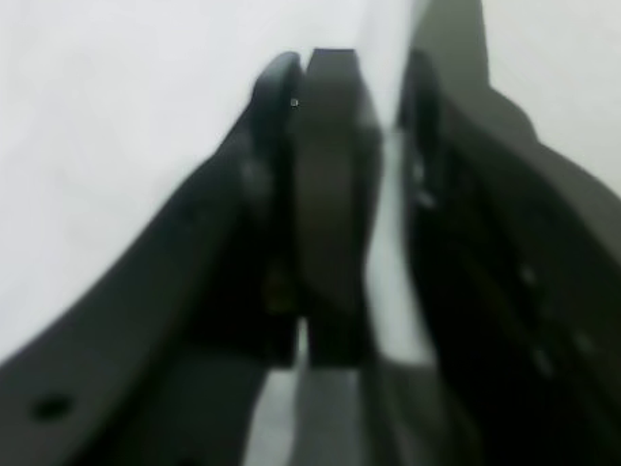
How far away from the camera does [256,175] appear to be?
0.307 ft

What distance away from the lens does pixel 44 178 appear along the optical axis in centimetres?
14.5

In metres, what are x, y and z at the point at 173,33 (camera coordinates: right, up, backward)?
(-0.024, 0.036, -0.133)

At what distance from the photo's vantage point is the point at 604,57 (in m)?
0.120

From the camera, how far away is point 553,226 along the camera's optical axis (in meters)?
0.079

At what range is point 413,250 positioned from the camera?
0.101 m

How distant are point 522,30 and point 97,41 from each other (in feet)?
0.253

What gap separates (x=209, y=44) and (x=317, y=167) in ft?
0.156

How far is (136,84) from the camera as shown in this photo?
0.448 feet

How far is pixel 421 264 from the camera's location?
0.099 metres

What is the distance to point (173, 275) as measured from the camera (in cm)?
7.8

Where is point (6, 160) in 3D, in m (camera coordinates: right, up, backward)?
(-0.056, 0.014, -0.148)

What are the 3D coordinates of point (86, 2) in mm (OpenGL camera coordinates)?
(-40, 43, -139)

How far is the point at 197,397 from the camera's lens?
0.252 feet

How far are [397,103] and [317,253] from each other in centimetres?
2.7
